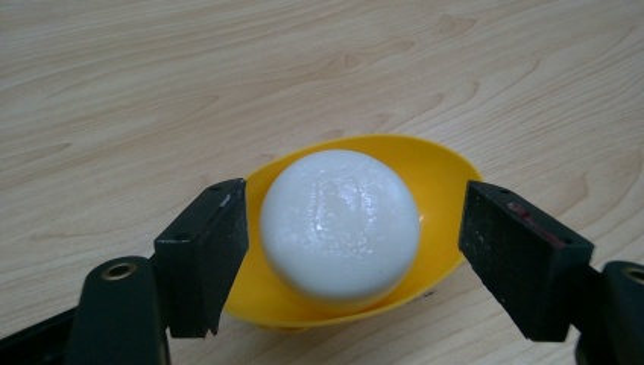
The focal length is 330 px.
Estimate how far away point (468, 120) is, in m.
0.235
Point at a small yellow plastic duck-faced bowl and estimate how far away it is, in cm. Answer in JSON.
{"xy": [435, 171], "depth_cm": 15.9}
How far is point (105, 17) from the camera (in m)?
0.269
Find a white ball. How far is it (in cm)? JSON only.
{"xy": [339, 221], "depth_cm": 12.6}
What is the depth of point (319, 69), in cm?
25.2
